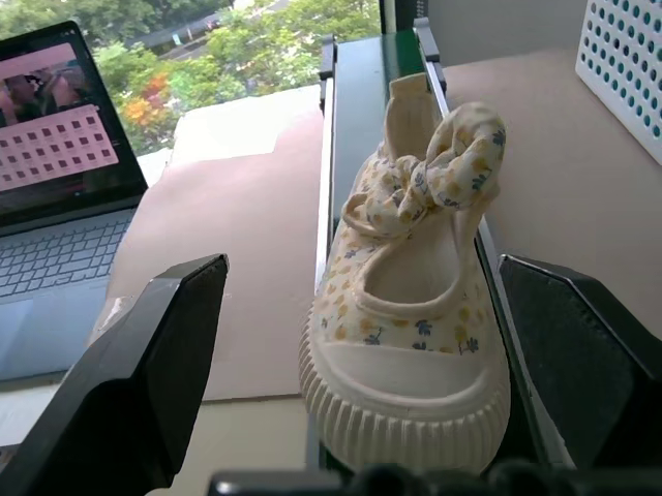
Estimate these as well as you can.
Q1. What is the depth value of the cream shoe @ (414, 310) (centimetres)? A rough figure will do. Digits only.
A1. 13

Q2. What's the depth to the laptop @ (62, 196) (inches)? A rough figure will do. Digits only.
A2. 21

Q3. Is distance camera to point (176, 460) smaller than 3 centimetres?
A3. No

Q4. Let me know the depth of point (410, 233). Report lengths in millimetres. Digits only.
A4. 145

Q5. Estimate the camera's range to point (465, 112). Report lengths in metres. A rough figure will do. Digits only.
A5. 0.12

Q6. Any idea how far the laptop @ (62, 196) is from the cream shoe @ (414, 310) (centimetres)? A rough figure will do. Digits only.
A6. 57

